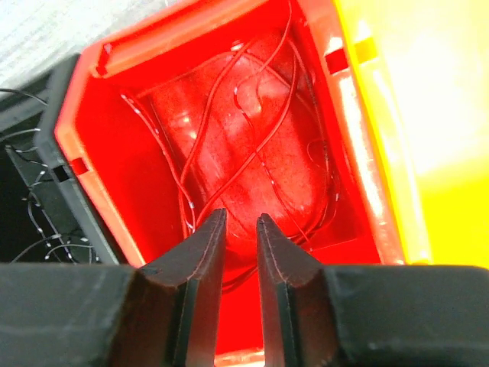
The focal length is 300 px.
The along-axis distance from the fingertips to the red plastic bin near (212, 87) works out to 3.0 inches.
